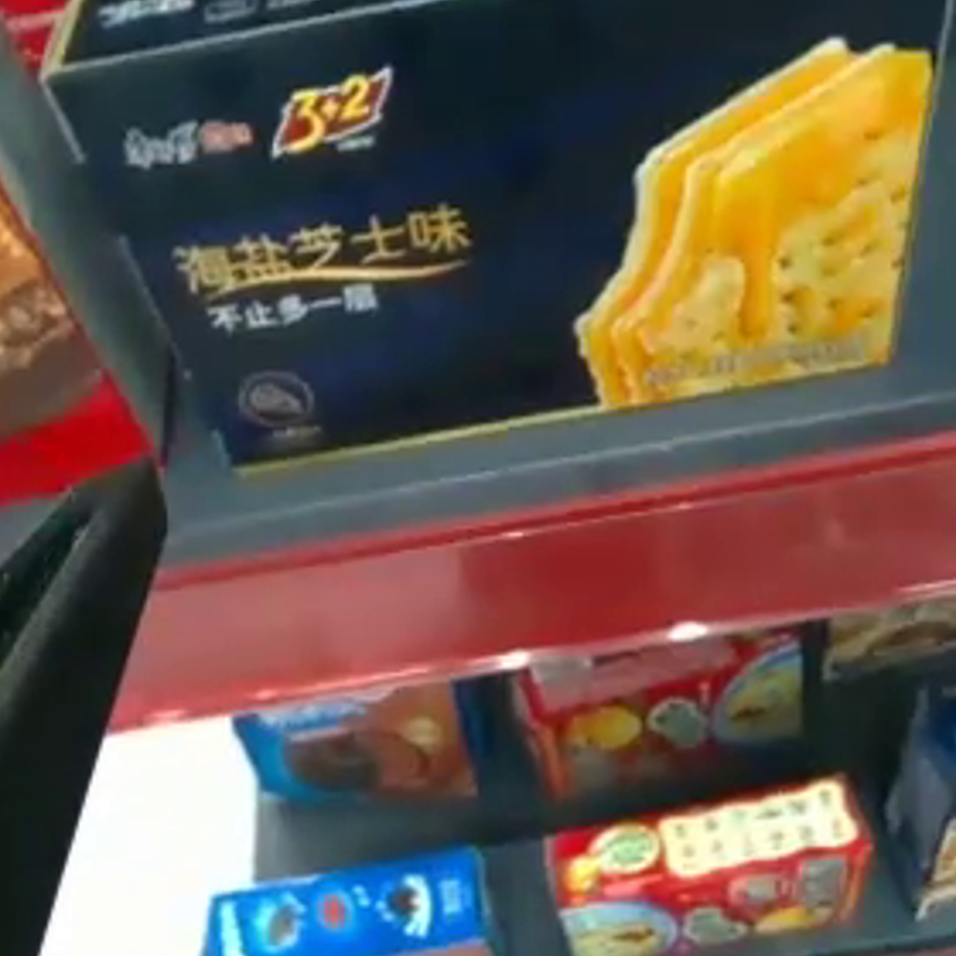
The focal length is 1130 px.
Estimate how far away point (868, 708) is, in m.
0.524
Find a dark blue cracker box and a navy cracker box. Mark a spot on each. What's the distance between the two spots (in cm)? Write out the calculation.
Dark blue cracker box: at (346, 950), depth ≈ 45.0 cm
Navy cracker box: at (503, 179), depth ≈ 17.2 cm
Offset across the image ≈ 22.0 cm
Depth offset = 45.0 - 17.2 = 27.8 cm
Total distance = √(offset across the image² + depth offset²) = √(22.0² + 27.8²) = 35.5 cm
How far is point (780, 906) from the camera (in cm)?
46.8
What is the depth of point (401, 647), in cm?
22.0
